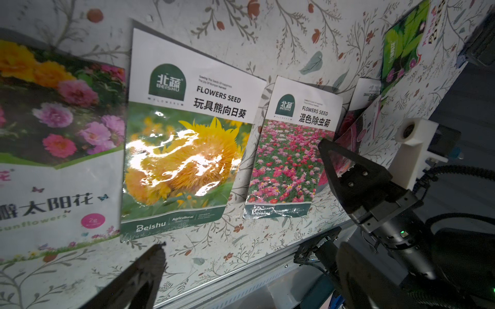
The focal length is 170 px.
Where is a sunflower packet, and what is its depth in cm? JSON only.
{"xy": [195, 99], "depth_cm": 14.6}
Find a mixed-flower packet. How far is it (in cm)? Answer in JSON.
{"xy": [303, 113], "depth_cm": 22.2}
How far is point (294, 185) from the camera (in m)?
0.284
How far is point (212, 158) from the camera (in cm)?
18.3
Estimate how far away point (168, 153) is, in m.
0.156
